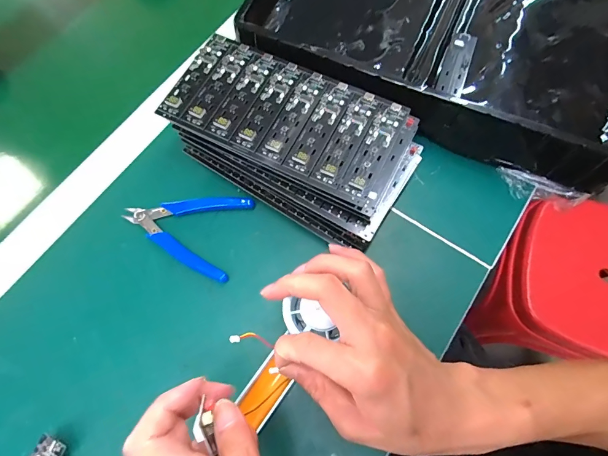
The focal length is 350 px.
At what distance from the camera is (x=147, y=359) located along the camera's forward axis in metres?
0.306

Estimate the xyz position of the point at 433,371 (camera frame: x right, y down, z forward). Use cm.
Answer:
(8.5, 9.3, 22.6)

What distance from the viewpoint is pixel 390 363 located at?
20.3 cm

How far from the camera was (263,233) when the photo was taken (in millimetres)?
332

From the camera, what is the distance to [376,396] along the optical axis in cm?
19.3

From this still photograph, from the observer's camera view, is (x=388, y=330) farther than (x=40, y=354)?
No

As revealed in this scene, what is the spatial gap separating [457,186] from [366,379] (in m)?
0.227

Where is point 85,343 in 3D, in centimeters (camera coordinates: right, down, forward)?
(-19.1, 10.1, 30.5)

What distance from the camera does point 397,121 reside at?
0.293 meters

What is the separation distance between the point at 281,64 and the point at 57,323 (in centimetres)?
30.6

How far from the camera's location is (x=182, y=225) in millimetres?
335

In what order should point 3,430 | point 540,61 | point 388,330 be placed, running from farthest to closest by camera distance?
point 540,61, point 3,430, point 388,330

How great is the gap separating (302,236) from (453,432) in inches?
7.36

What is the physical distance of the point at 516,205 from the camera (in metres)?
0.336

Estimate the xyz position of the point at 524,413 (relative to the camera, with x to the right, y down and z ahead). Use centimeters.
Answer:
(14.2, 12.0, 22.4)

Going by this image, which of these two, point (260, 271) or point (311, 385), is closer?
point (311, 385)

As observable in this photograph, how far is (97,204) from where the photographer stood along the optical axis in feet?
1.128

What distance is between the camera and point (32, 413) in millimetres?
284

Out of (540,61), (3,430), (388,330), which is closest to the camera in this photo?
(388,330)

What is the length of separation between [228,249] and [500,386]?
0.788 feet

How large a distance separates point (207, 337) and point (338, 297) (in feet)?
0.499

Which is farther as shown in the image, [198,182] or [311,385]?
[198,182]

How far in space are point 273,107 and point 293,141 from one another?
1.54 inches
